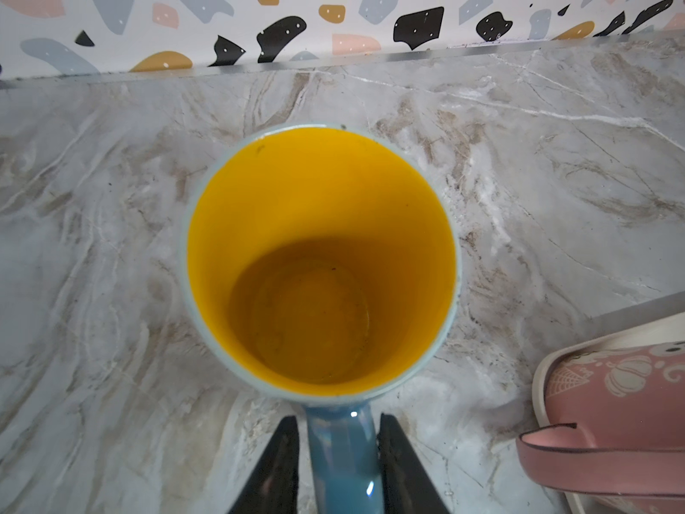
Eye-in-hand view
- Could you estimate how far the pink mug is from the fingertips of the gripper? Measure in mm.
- Approx. 151 mm.
